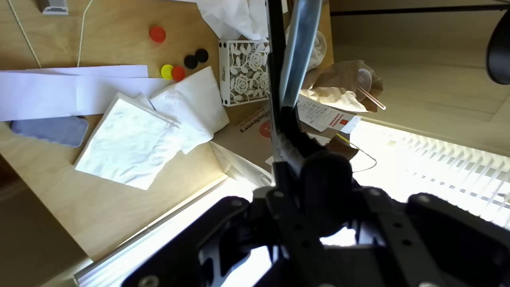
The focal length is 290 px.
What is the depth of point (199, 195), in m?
0.798
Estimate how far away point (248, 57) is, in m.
0.723
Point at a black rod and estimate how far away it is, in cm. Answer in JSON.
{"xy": [349, 13], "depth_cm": 143.8}
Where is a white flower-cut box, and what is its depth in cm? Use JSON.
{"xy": [243, 54], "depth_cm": 71.3}
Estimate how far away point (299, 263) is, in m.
0.079
